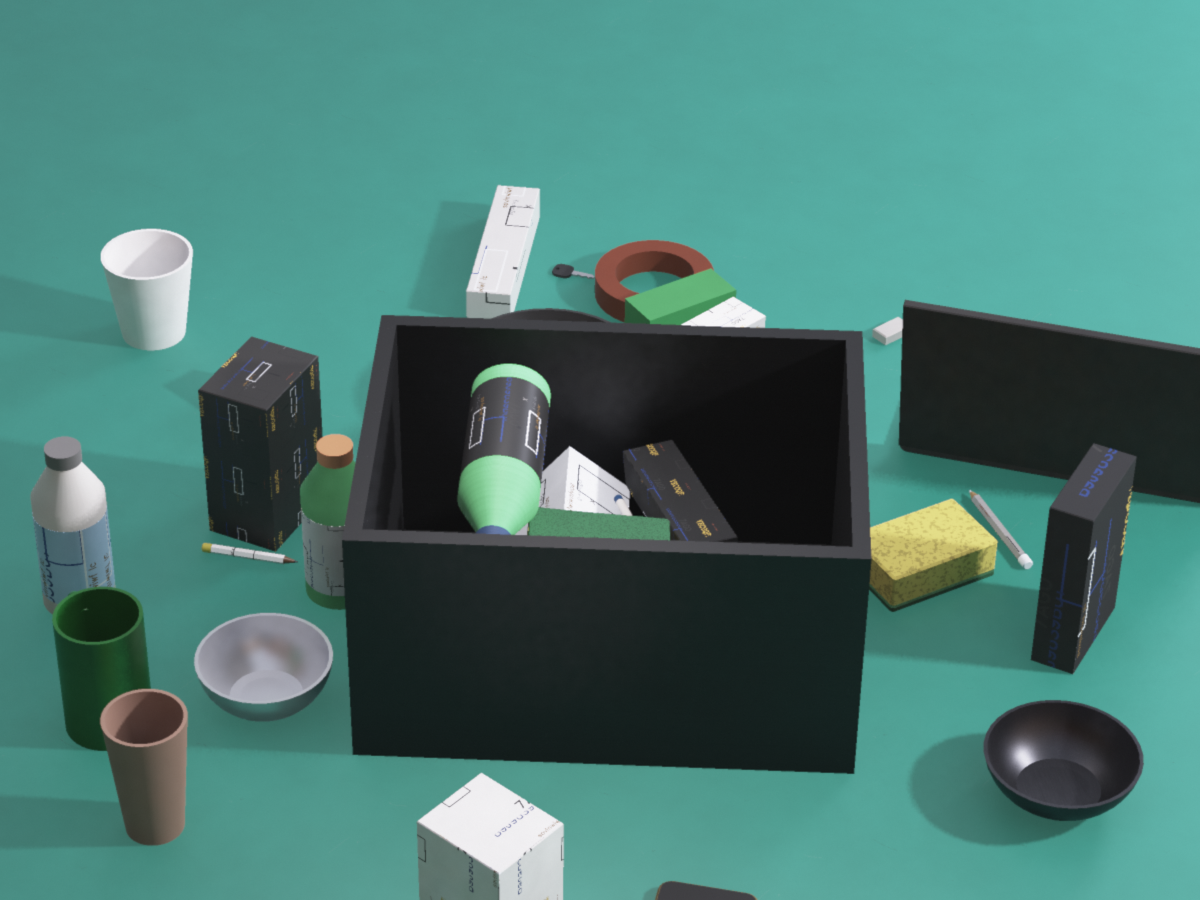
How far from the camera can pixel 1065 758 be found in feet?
8.187

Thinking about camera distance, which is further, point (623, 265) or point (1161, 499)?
point (623, 265)

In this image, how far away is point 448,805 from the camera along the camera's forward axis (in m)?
2.253

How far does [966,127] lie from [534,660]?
1.076 metres

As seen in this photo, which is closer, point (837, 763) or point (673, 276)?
point (837, 763)

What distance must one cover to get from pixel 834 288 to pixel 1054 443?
35.8 centimetres

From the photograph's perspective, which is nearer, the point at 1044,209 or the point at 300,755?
the point at 300,755

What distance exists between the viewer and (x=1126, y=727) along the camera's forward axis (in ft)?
8.110

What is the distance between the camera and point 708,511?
2.526 meters

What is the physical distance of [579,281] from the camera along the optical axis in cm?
303.9

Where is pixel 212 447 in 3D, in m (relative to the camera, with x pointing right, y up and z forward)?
(-0.330, 0.002, 2.662)

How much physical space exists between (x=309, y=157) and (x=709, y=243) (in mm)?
435

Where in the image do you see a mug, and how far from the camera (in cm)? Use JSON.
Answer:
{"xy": [98, 656], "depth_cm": 243.8}

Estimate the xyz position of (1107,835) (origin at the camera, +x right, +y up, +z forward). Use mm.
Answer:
(395, -300, 2433)

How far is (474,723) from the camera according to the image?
2.471 metres

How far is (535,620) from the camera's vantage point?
2404mm

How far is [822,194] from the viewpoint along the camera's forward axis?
3.169 meters

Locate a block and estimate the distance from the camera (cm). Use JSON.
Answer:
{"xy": [888, 331], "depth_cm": 295.8}

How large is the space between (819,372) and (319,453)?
420 millimetres
